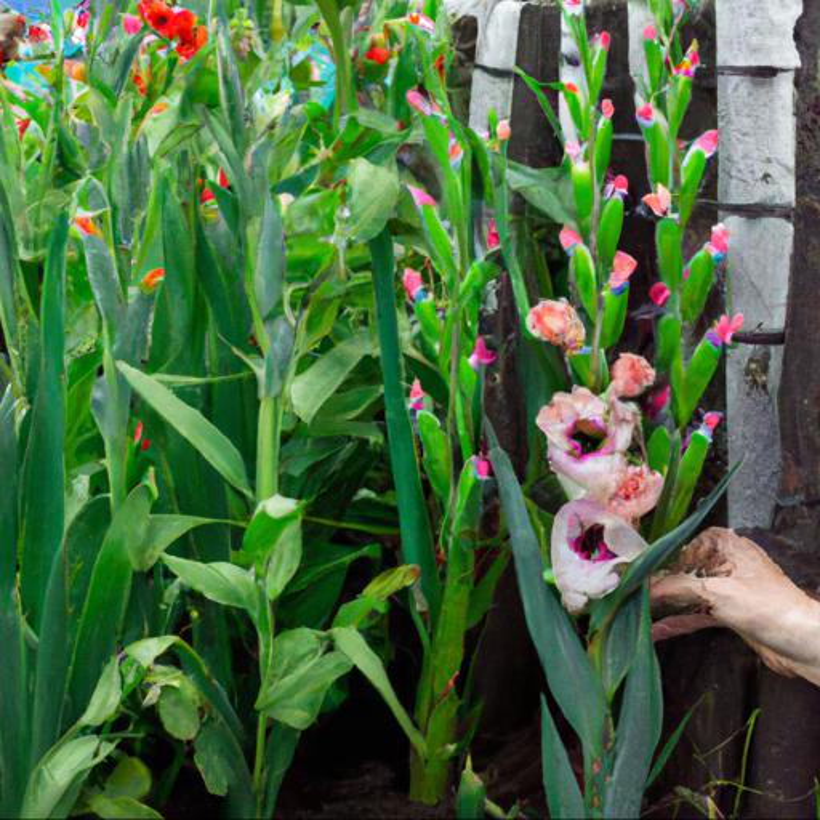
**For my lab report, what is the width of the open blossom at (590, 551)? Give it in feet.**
The true width of the open blossom at (590, 551) is 0.3 feet.

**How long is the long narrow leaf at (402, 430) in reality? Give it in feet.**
The true length of the long narrow leaf at (402, 430), not its pixel size, is 1.2 feet.

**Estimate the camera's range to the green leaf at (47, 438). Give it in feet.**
Along the camera's viewing axis, the green leaf at (47, 438) is 5.2 feet out.

